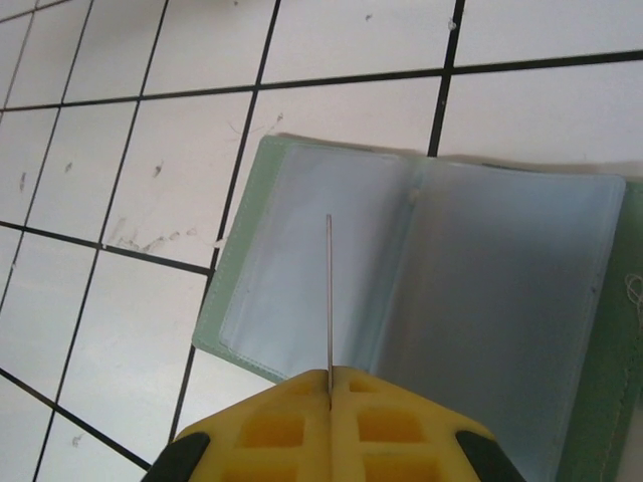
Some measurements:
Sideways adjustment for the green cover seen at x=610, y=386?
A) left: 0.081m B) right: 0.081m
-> B) right: 0.081m
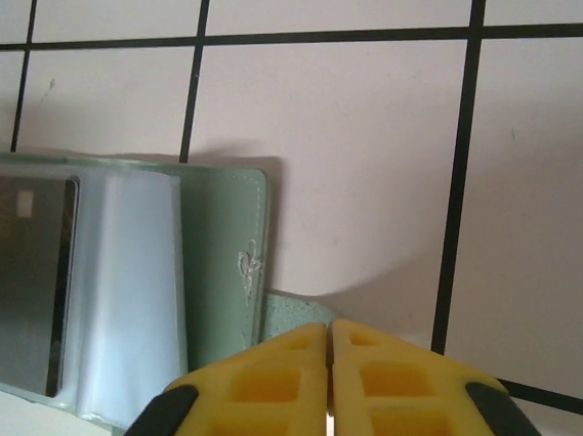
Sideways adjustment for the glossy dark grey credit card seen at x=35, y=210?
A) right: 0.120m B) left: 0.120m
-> B) left: 0.120m
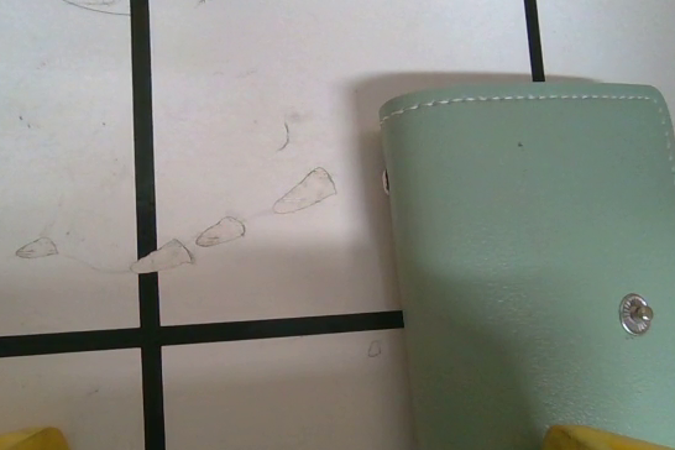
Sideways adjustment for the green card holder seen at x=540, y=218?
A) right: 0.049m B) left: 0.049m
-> A) right: 0.049m
